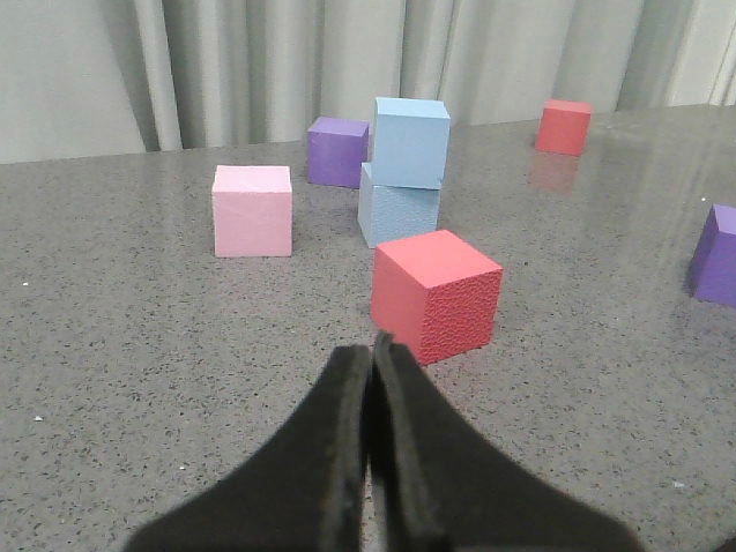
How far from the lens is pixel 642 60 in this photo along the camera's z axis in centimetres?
103.1

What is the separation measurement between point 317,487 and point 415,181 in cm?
41.8

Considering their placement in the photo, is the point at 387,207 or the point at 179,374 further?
the point at 387,207

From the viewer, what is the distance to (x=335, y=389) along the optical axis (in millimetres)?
98

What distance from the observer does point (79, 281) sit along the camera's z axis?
42.8 centimetres

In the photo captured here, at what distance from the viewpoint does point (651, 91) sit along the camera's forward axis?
1057 mm

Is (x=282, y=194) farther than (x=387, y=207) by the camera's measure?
No

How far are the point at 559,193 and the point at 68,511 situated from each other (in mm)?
556

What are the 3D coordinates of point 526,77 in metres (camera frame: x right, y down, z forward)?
(0.261, -0.327, 0.926)

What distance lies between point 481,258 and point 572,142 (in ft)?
1.578

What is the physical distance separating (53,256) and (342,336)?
0.251 metres

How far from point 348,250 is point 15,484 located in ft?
0.960

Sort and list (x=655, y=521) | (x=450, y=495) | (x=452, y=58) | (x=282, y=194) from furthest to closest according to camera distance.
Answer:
(x=452, y=58)
(x=282, y=194)
(x=655, y=521)
(x=450, y=495)

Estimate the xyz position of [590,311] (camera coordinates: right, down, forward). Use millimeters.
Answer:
(169, 26, 433)

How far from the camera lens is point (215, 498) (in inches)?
2.61

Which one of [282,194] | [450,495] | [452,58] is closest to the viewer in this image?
[450,495]

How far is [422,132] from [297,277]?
15.3cm

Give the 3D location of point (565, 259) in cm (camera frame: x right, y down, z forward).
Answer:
(17.6, -1.5, 50.5)

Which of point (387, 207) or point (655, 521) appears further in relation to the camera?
point (387, 207)

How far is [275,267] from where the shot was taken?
46.3 cm

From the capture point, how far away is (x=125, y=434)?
0.304 meters

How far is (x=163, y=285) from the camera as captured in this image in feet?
1.409

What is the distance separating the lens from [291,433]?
0.083 m
